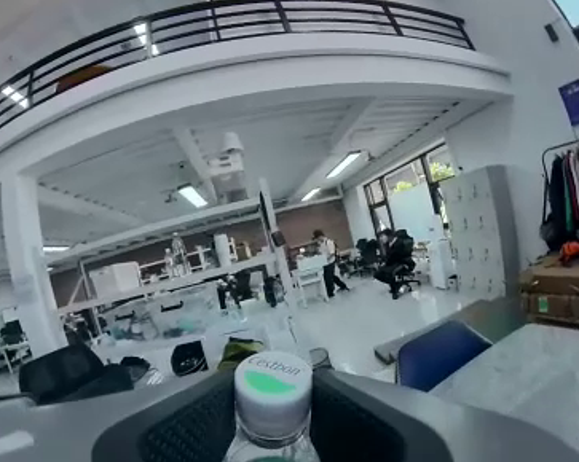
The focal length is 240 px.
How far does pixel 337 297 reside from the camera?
5059 millimetres

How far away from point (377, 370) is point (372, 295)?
8.395 ft

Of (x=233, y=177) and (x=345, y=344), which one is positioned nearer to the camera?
(x=233, y=177)

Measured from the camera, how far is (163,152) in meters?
2.574

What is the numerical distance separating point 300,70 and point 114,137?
1.503 metres

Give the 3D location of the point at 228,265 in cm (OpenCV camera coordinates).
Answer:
(-41.4, 23.1, 160.3)

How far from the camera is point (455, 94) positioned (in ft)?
7.046

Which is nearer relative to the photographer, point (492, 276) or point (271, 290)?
point (271, 290)

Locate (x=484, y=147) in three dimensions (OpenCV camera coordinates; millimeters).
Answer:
(2724, -1222, 2854)

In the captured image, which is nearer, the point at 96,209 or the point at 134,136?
the point at 134,136

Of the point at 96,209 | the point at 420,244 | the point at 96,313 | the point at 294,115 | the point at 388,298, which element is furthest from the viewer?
the point at 420,244

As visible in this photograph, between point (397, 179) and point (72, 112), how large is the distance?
560.3 centimetres

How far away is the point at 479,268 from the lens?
2897 millimetres

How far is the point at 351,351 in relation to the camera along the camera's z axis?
2595 mm

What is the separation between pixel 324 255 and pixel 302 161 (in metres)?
2.003

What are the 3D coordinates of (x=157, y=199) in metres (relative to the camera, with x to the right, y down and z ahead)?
(-2.355, -0.589, 3.991)

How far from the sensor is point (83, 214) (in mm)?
2952

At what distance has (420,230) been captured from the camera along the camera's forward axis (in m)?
4.845

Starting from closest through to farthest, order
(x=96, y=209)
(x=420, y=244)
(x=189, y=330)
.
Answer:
(x=189, y=330) < (x=96, y=209) < (x=420, y=244)

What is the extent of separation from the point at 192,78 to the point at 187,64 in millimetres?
112

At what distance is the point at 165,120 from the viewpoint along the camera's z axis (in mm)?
1604

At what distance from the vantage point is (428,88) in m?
1.991

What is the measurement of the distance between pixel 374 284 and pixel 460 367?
4997 millimetres
